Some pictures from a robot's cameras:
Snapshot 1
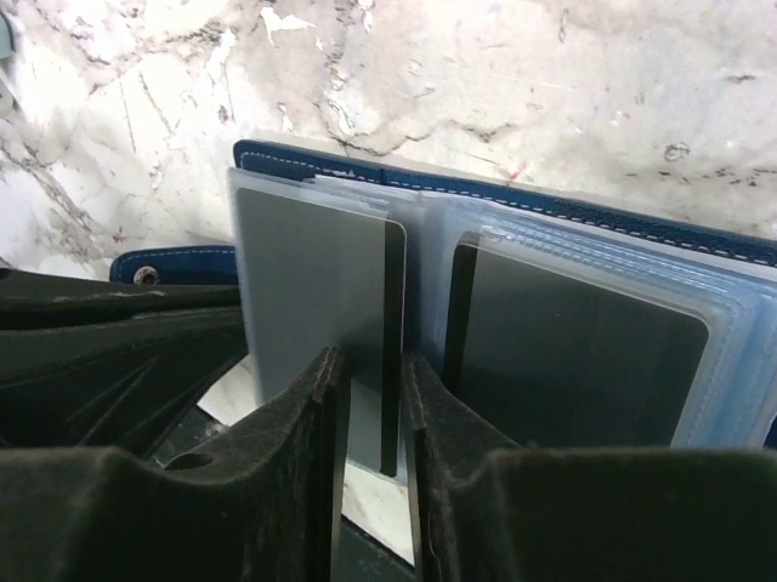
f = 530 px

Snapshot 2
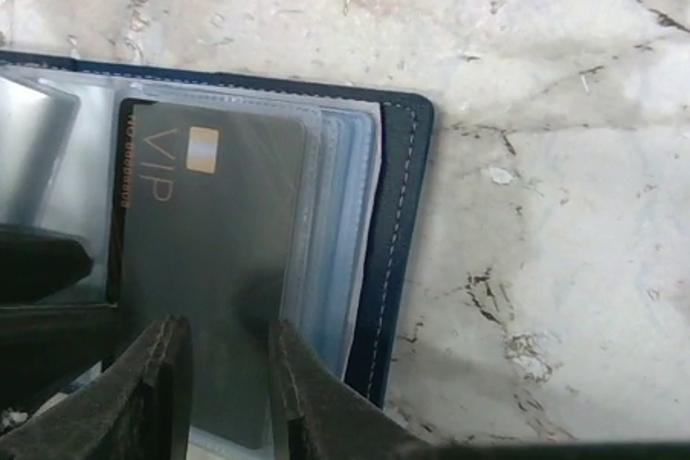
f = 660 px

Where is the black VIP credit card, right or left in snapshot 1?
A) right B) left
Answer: A
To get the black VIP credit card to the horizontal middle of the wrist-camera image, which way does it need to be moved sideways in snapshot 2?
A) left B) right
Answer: B
